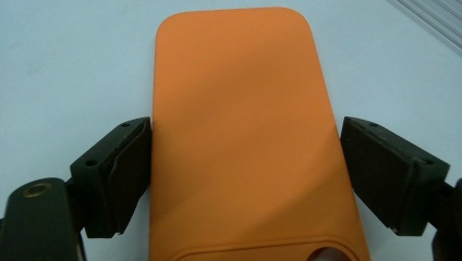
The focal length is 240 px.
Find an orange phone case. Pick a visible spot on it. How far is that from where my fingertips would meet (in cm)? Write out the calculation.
Where the fingertips would meet: pixel (252, 134), depth ≈ 11.2 cm
Orange phone case: pixel (252, 198), depth ≈ 8.0 cm
Forward = object depth - fingertip depth = 8.0 - 11.2 = -3.2 cm
Right of the fingertips ≈ -0.3 cm
Down from the fingertips ≈ 2.1 cm
Distance = √(forward² + right² + down²) = √((-3.2)² + (-0.3)² + 2.1²) = 3.8 cm
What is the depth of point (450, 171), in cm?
10.3
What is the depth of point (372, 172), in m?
0.075
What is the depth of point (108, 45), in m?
0.125
